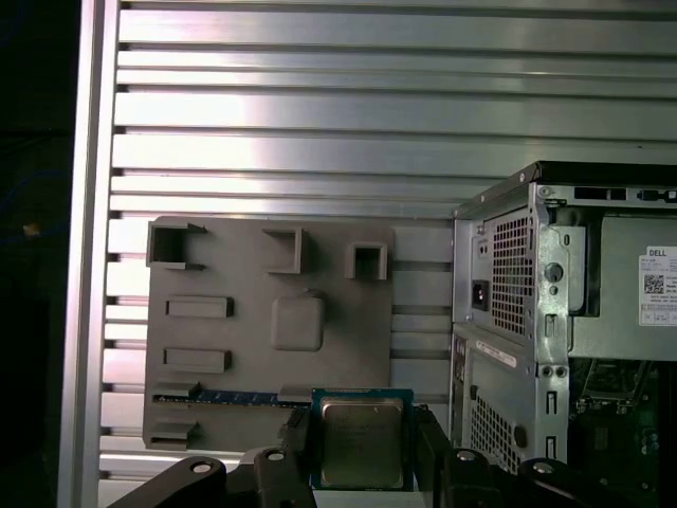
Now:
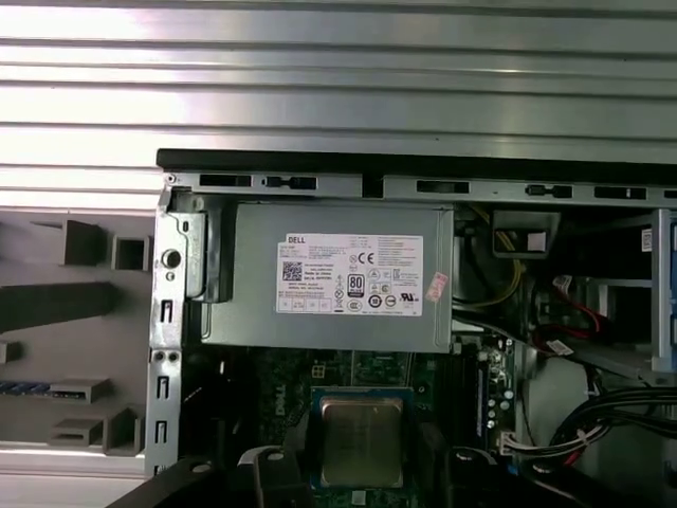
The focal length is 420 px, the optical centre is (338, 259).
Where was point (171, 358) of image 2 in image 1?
[559, 373]
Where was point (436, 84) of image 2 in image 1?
[645, 92]
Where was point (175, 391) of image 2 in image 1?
[563, 406]
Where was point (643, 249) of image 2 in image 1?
out of view
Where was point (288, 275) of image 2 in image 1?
[650, 288]
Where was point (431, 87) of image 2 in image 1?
[640, 95]
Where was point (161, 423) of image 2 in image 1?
[550, 439]
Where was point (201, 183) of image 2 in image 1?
[576, 196]
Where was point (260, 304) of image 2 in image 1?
[623, 317]
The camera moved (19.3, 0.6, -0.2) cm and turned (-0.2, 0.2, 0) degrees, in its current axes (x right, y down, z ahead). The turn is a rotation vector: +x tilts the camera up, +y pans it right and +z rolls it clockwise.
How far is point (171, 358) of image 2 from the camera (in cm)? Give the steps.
Match in image 1: (559, 373)
Lens distortion: small
With the camera's turn undone = (559, 373) rotated by (0.2, -0.2, 0) degrees = (557, 371)
Disparity in x = 557 - 171 = 386 px
Pixels from centre = 557 - 338 = 219 px
Depth = (focal length × move right - pixels from centre × move ahead) / disparity = (420 × 19.3 - 219 × (-0.2)) / 386 = (8106 - (-43.8)) / 386 = 8149.8 / 386 = 21.1 cm
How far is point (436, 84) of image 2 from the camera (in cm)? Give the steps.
Match in image 1: (645, 92)
Lens distortion: small
With the camera's turn undone = (645, 92) rotated by (0.2, -0.2, 0) degrees = (643, 91)
Disparity in x = 643 - 436 = 207 px
Pixels from centre = 643 - 338 = 305 px
Depth = (focal length × move right - pixels from centre × move ahead) / disparity = (420 × 19.3 - 305 × (-0.2)) / 207 = (8106 - (-61)) / 207 = 8167 / 207 = 39.5 cm
